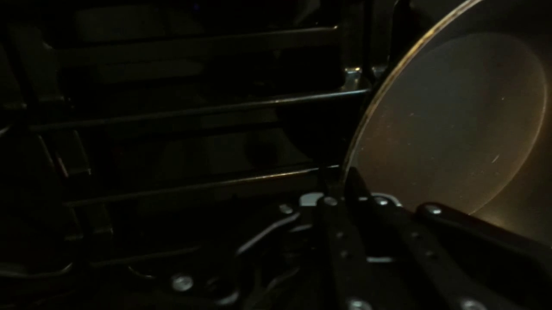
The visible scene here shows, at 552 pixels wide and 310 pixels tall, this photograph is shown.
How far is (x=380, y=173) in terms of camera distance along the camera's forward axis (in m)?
0.180

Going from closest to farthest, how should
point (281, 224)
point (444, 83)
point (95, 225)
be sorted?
point (281, 224) < point (444, 83) < point (95, 225)

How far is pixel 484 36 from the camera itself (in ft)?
0.517

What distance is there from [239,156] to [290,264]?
0.140 meters

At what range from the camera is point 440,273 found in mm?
79

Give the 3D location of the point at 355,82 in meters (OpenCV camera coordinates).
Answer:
(0.052, -0.049, 0.211)

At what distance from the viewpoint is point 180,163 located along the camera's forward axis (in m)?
0.248

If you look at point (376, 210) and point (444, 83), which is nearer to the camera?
point (376, 210)

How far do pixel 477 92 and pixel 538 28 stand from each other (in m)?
0.039

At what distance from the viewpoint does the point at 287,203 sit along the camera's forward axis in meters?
0.123

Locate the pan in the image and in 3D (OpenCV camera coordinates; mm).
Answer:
[448, 125], at (97, -18, 180)

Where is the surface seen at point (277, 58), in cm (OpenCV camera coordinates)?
(0.0, -6.7, 21.6)

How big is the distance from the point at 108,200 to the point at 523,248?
0.223 meters

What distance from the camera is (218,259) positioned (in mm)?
93

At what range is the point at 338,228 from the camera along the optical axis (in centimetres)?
10.2

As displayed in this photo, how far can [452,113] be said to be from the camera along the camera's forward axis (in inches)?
6.97

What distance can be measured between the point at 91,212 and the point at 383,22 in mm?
243

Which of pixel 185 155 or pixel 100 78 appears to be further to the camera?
pixel 185 155
